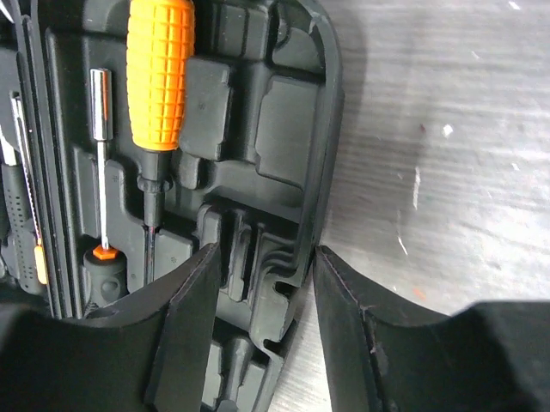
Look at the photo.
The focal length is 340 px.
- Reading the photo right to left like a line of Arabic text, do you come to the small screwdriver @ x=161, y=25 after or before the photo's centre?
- after
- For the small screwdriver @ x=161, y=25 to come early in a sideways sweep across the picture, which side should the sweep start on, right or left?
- left
